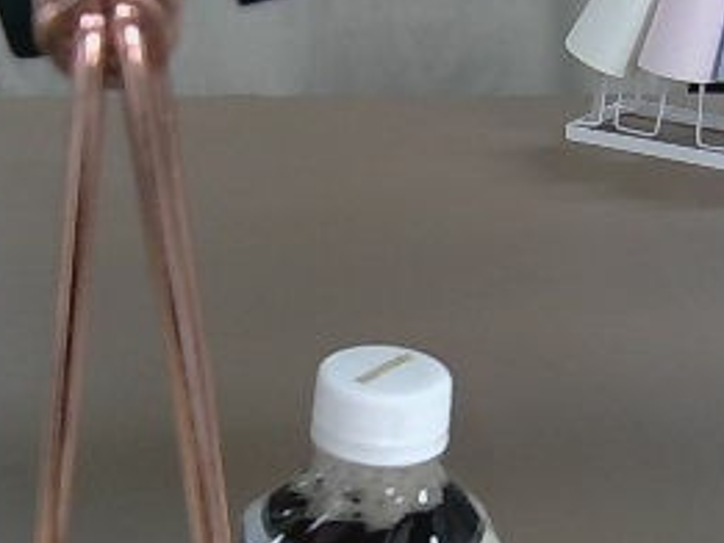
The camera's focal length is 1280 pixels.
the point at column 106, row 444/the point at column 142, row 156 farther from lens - The point at column 106, row 444
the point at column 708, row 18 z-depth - 1137 mm
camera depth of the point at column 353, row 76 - 2000 mm
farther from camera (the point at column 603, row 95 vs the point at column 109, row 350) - The point at column 603, row 95
